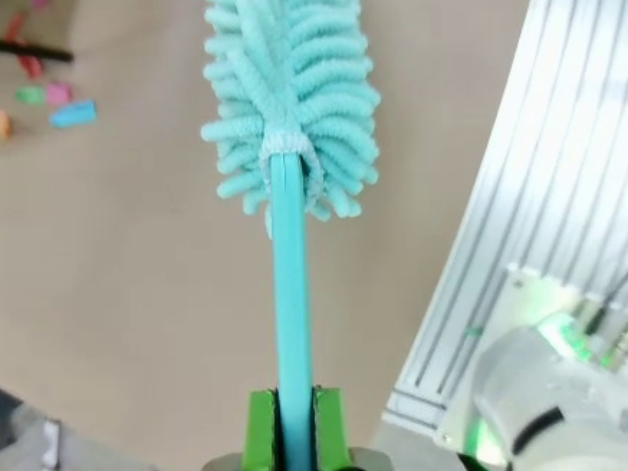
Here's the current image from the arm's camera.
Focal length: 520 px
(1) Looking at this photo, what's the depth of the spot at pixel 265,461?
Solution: 11 centimetres
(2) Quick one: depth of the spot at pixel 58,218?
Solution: 49 centimetres
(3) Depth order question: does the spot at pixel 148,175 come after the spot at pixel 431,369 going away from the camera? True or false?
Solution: false
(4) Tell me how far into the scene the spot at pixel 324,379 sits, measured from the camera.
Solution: 48 centimetres
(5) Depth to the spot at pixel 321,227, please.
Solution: 46 centimetres
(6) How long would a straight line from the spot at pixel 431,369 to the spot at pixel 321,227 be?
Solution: 26 centimetres
